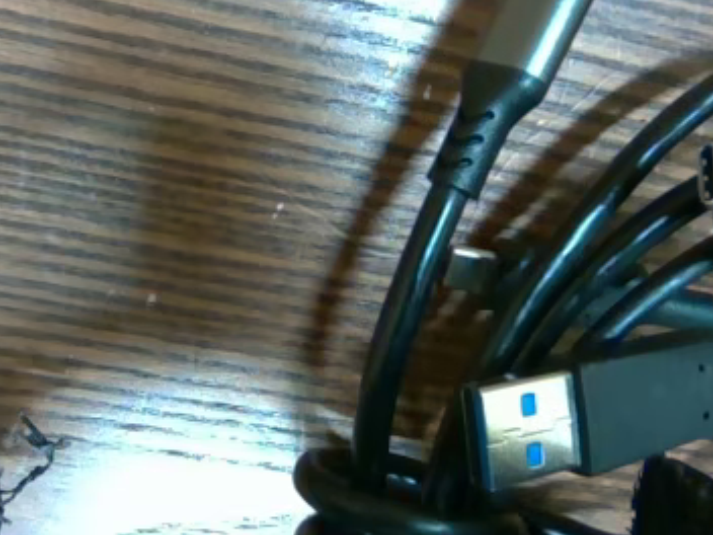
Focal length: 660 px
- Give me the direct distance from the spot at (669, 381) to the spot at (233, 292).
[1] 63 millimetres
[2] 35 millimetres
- [1]
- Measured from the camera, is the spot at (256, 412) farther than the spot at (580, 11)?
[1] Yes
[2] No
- [1]
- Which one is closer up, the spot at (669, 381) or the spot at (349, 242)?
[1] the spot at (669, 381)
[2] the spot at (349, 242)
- [1]
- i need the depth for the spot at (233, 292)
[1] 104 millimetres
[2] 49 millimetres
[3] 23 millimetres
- [1]
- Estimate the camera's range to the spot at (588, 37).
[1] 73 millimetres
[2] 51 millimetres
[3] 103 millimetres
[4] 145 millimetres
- [3]
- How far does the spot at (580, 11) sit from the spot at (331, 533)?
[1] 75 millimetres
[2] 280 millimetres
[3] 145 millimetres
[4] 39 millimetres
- [1]
